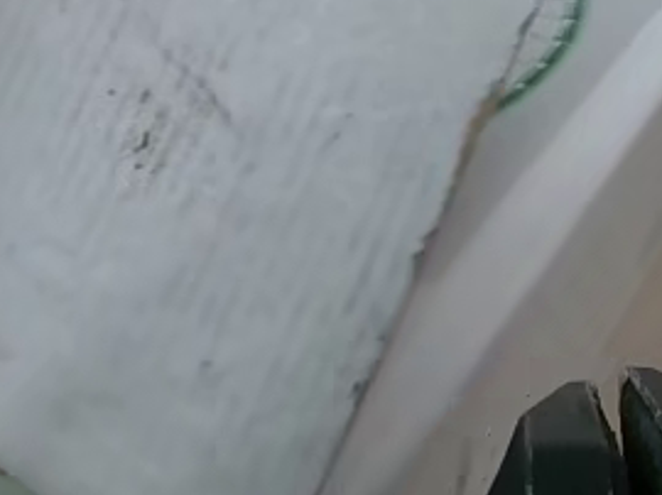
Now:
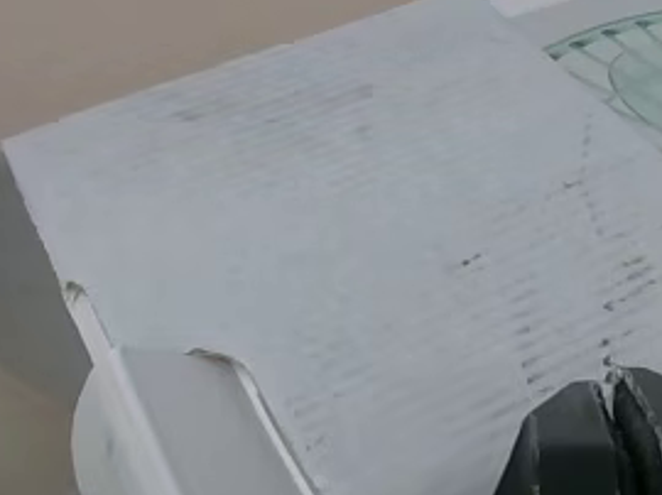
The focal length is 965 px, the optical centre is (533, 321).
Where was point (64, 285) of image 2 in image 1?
out of view
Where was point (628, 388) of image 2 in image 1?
on the gripper
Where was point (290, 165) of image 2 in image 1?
out of view
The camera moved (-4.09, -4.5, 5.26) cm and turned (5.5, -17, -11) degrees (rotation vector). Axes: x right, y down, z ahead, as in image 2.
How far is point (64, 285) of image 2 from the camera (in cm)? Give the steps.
Match in image 1: out of view, so can't triangulate
Depth ≈ 12.3 cm
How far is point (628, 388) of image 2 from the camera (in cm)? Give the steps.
Match in image 1: it moves with the camera, so can't triangulate
Depth ≈ 9.8 cm
